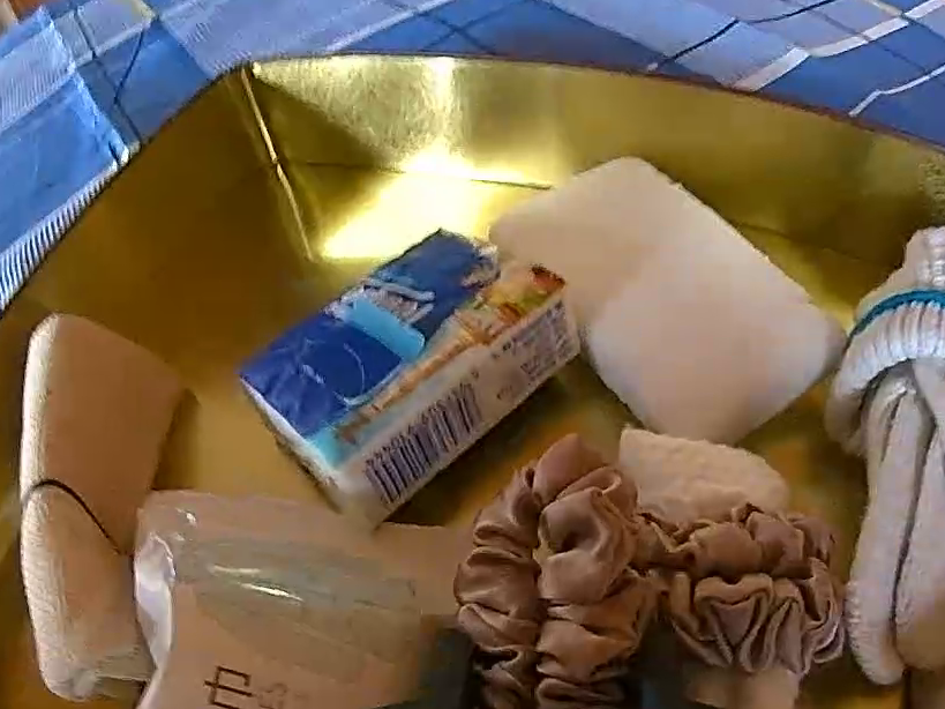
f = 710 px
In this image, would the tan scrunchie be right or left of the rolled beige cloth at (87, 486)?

right

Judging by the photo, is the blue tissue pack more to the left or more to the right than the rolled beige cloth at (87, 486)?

right

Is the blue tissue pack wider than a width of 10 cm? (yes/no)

no

